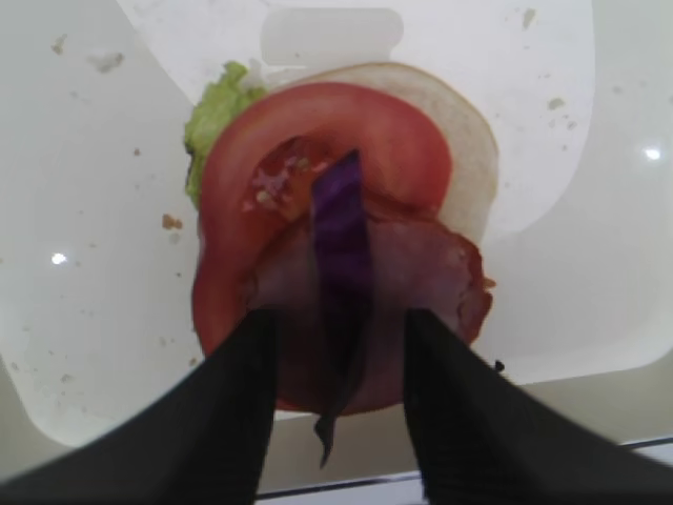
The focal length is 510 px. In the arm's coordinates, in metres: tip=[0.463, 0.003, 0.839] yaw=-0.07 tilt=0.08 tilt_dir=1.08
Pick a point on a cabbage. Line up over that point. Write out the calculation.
Cabbage: at (339, 264)
Spot straight below the gripper: (340, 335)
Gap right in the image ≈ 0.000 m
Gap up in the image ≈ 0.019 m
Image right, in the arm's axes = (cos(yaw), sin(yaw)) = (cos(-0.07), sin(-0.07)) = (0.998, -0.070)
Image up, in the arm's axes = (-sin(yaw), cos(yaw)) = (0.070, 0.998)
Move = gap right · image right + gap up · image up = 0.000 · (0.998, -0.070) + 0.019 · (0.070, 0.998) = (0.001, 0.019) m
New position = tip + move = (0.463, 0.003) + (0.001, 0.019) = (0.464, 0.022) m
Distance to move = √(0.001² + 0.019²) = 0.019 m
Already lined up (within 0.02 m)? 0.019 < 0.02, so yes
